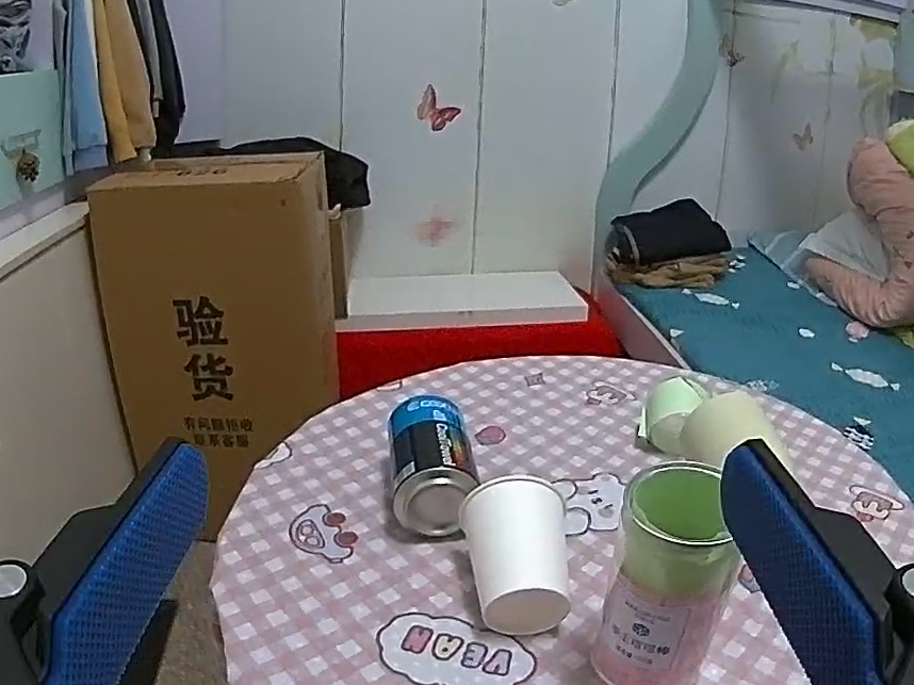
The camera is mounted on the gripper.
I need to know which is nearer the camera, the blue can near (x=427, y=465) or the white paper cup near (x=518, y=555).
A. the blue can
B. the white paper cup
B. the white paper cup
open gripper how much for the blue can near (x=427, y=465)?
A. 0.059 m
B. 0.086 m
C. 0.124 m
A. 0.059 m
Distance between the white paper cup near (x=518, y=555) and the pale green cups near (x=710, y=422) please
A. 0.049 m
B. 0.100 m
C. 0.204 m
C. 0.204 m
